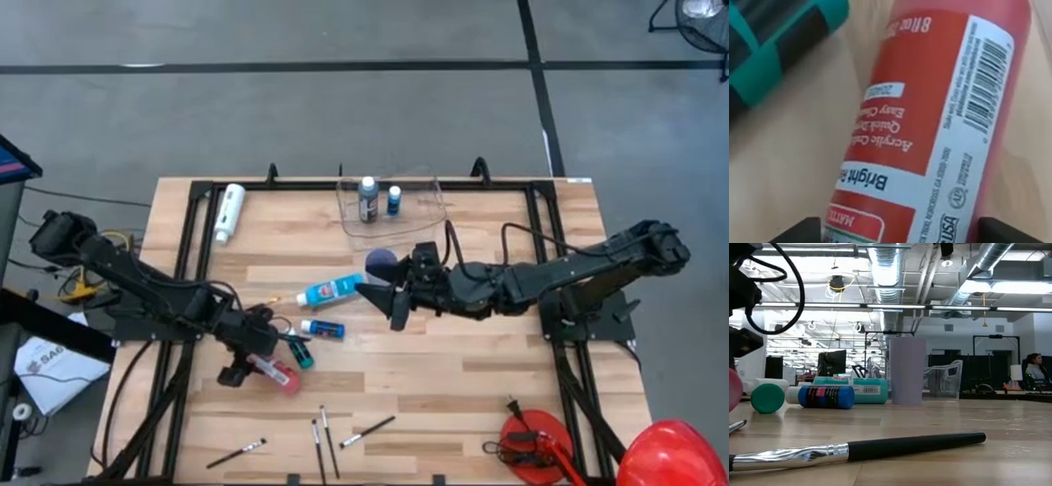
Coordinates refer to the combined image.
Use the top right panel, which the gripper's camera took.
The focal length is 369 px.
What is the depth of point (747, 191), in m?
0.14
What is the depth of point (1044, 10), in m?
0.17
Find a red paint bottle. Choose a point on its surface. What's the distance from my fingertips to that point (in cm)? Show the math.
Where the fingertips would meet: pixel (906, 229), depth ≈ 11.0 cm
Red paint bottle: pixel (928, 150), depth ≈ 9.6 cm
Forward = object depth - fingertip depth = 9.6 - 11.0 = -1.4 cm
Right of the fingertips ≈ 0.4 cm
Down from the fingertips ≈ -2.3 cm
Straight-line distance = sqrt(forward^2 + right^2 + down^2) = sqrt((-1.4)^2 + 0.4^2 + (-2.3)^2) = 2.7 cm
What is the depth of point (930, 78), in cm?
10.0
